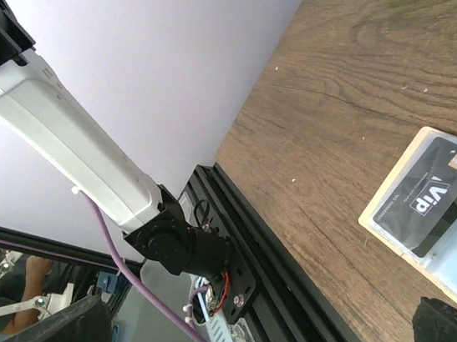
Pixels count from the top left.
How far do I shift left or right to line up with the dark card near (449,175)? Laterally, the dark card near (449,175) lies away from the gripper tips by 14.2 centimetres to the right.
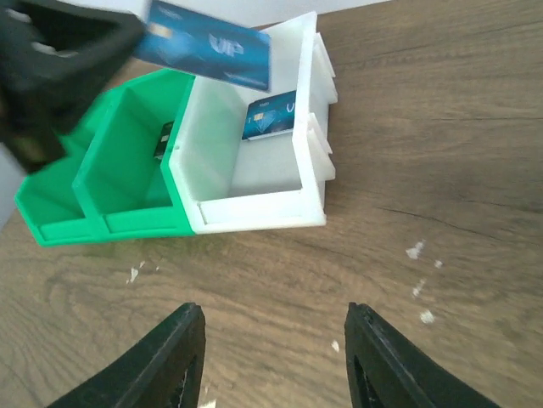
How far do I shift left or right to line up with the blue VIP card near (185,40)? Laterally, the blue VIP card near (185,40) lies away from the gripper tips by 5.7 centimetres to the left.
